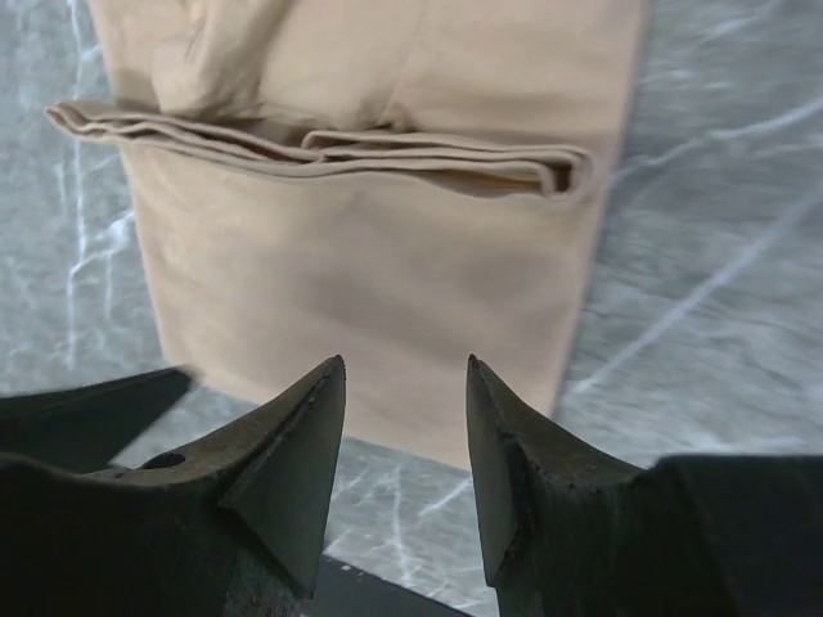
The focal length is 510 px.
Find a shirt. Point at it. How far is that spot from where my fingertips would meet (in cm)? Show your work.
Where the fingertips would meet: at (403, 368), depth ≈ 14.9 cm
Shirt: at (386, 270), depth ≈ 24.7 cm
Forward = object depth - fingertip depth = 24.7 - 14.9 = 9.8 cm
Right of the fingertips ≈ -1.2 cm
Down from the fingertips ≈ -3.6 cm
Total distance = √(forward² + right² + down²) = √(9.8² + (-1.2)² + (-3.6)²) = 10.5 cm
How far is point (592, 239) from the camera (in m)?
0.207
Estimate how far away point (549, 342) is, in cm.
23.9
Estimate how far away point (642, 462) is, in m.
0.260
